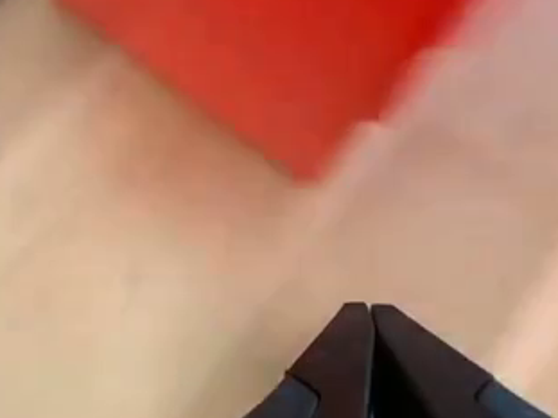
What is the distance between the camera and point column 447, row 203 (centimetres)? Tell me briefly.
Approximately 13.4 centimetres.
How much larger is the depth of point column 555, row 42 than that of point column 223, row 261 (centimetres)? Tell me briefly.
Just about 2.3 centimetres.
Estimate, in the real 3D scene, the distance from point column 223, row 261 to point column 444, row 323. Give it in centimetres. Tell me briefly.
Roughly 5.1 centimetres in a straight line.
